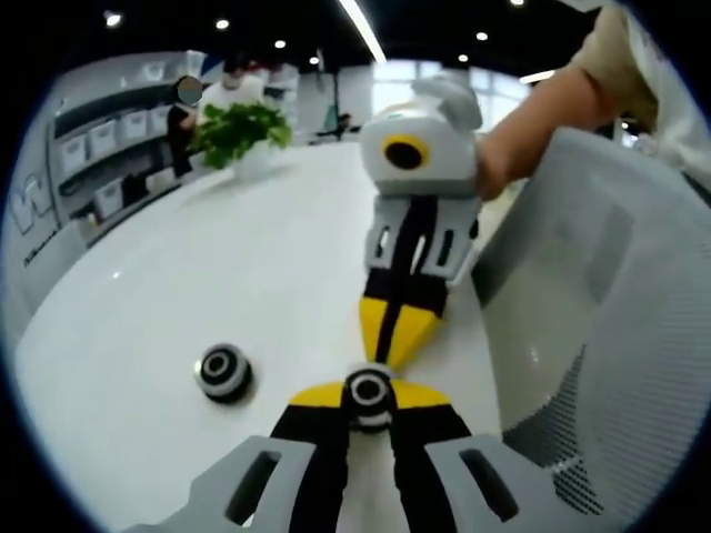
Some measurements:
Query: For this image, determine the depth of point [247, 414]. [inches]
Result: Approximately 4.6 inches
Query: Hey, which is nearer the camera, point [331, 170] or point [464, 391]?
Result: Point [464, 391]
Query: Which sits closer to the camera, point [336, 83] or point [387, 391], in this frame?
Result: Point [387, 391]
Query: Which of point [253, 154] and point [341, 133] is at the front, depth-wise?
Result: Point [253, 154]
